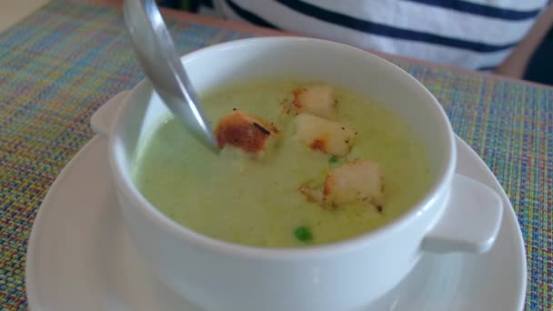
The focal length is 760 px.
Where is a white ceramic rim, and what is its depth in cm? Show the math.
Location: (280, 252)
Endpoints: (114, 178), (452, 173)
Size in pixels = sqrt((452 - 114)^2 + (178 - 173)^2) = 338 px
Actual size: about 10.0 cm
Depth = focal length * actual size / size in pixels = 760 * 10.0 / 338 = 22.5 cm
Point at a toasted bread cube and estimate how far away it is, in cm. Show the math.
Location: (349, 185)
Endpoints: (302, 194), (382, 179)
Size in pixels = sqrt((382 - 302)^2 + (194 - 179)^2) = 81 px
Actual size: about 2.9 cm
Depth = focal length * actual size / size in pixels = 760 * 2.9 / 81 = 27.2 cm
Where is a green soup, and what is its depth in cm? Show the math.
Location: (277, 174)
Endpoints: (135, 179), (427, 168)
Size in pixels = sqrt((427 - 135)^2 + (179 - 168)^2) = 292 px
Actual size: about 10.7 cm
Depth = focal length * actual size / size in pixels = 760 * 10.7 / 292 = 27.8 cm
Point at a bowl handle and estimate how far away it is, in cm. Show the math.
Location: (467, 219)
Endpoints: (441, 252), (490, 188)
Size in pixels = sqrt((490 - 441)^2 + (252 - 188)^2) = 81 px
Actual size: about 2.6 cm
Depth = focal length * actual size / size in pixels = 760 * 2.6 / 81 = 24.4 cm
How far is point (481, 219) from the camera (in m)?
0.24
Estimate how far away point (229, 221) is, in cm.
25.6
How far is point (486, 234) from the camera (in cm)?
23.9
